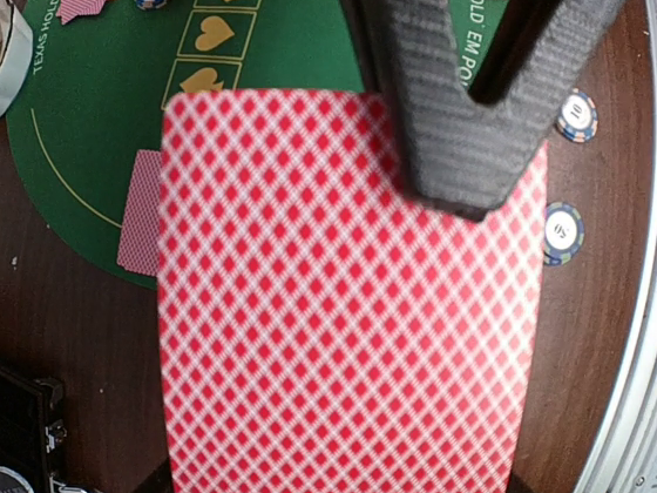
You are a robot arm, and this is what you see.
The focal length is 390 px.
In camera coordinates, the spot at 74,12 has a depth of 10.6 in.
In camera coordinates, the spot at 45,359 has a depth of 10.9 in.
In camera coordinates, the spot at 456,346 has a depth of 2.4 in.
